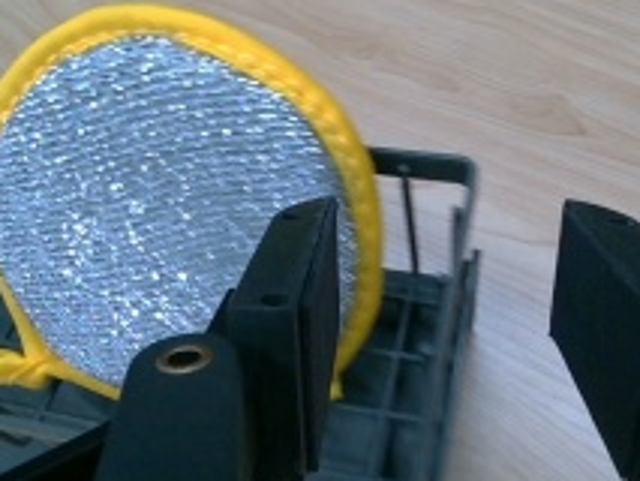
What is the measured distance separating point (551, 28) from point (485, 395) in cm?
20.7

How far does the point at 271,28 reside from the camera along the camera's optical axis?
37.6 centimetres

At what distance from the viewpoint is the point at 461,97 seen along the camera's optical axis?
1.055 feet

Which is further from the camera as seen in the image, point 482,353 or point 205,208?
point 482,353

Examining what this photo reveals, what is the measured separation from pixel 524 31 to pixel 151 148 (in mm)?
247

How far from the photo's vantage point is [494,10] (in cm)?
35.2

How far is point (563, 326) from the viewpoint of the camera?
9.8cm

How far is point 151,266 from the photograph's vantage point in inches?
6.92

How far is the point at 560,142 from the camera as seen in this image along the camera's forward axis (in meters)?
0.295

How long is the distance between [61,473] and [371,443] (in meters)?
0.146

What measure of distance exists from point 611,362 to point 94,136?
0.134 m

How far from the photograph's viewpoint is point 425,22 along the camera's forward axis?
357 millimetres

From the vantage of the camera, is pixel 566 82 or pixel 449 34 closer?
pixel 566 82

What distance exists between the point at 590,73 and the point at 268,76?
22.2 cm

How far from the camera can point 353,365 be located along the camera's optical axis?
0.217m

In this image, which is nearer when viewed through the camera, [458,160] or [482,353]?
[458,160]

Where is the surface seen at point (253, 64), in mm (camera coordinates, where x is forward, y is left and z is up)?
(154, 15, 41)

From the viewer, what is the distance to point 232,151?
6.34 inches

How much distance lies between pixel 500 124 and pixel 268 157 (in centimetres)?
18.2

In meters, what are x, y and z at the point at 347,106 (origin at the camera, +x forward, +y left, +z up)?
(0.332, -0.014, 0.068)

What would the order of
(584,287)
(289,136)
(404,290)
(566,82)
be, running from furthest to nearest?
(566,82) → (404,290) → (289,136) → (584,287)

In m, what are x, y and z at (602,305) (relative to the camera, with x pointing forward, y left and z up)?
(0.084, -0.038, -0.009)

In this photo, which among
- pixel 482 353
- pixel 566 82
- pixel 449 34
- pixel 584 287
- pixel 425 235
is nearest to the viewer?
pixel 584 287
